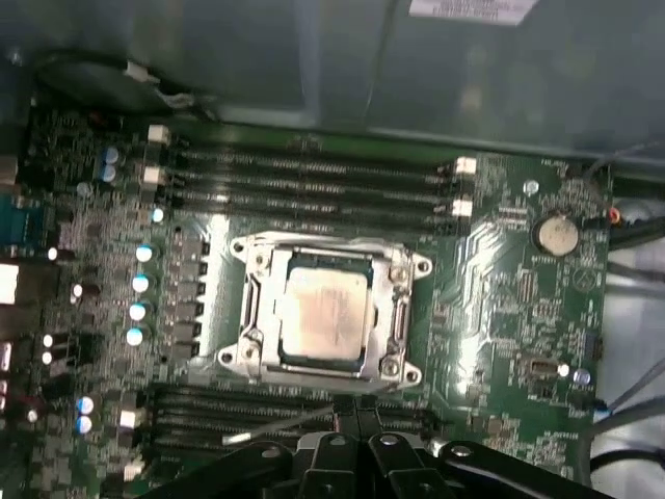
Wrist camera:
how about point (88, 434), is it farther than 4 in from the camera
A. No
B. Yes
B
Find the distance between point (554, 288) and point (223, 191).
A. 6.9 in
B. 1.1 in
C. 3.7 in
D. 2.0 in
A
Any idea how far point (88, 434) is from point (407, 289)?
A. 12.0 in
B. 4.0 in
C. 6.9 in
C
Where along the depth axis is point (572, 25), counting from the camera?
A. 1.1 in
B. 2.2 in
C. 4.2 in
C
Can you measure point (280, 261) to point (427, 26)?
A. 3.3 in
B. 4.8 in
B
Please report the distance between the lens and point (407, 289).
A. 8.1 in
B. 3.8 in
A
between point (223, 191) and point (427, 26) which is further from camera
A. point (427, 26)
B. point (223, 191)
B
Tell me the distance from the camera to point (554, 288).
A. 8.3 in
B. 13.9 in
A
